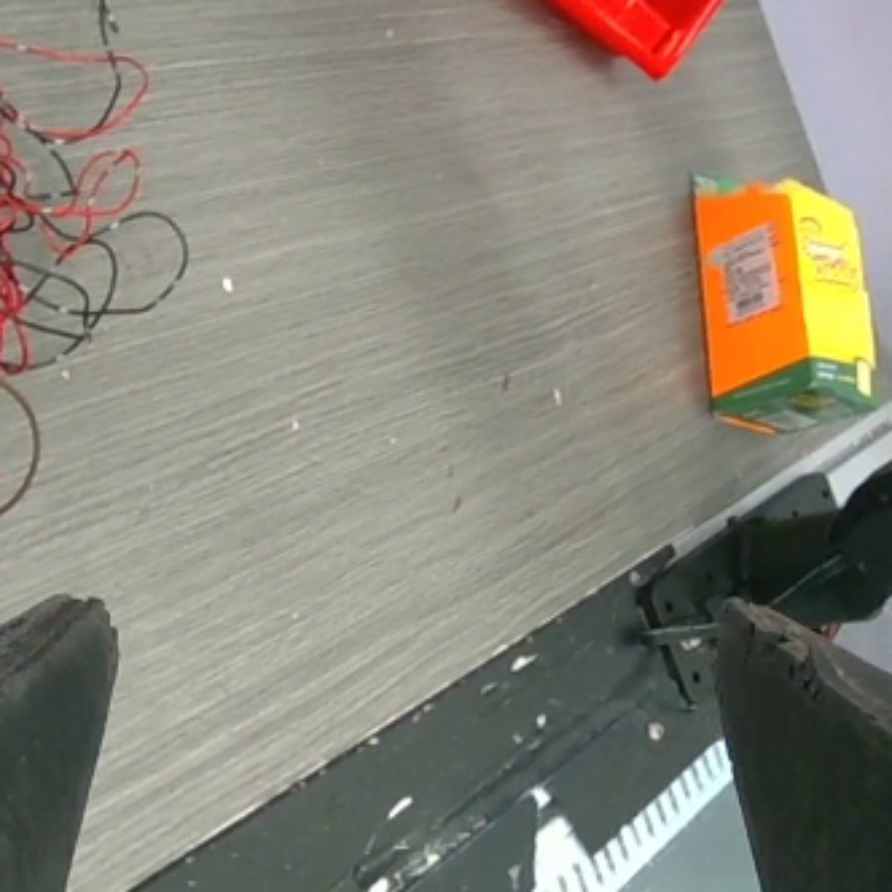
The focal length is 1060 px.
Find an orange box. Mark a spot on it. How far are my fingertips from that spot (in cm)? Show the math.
Where the fingertips would meet: at (411, 629), depth: about 14.9 cm
Orange box: at (788, 318), depth: about 58.0 cm
Forward = object depth - fingertip depth = 58.0 - 14.9 = 43.1 cm
Right of the fingertips: about 19.8 cm
Down from the fingertips: about -11.8 cm
Straight-line distance = sqrt(forward^2 + right^2 + down^2) = sqrt(43.1^2 + 19.8^2 + (-11.8)^2) = 48.9 cm
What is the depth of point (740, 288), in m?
0.61
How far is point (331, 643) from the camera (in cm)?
42.3
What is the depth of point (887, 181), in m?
0.77
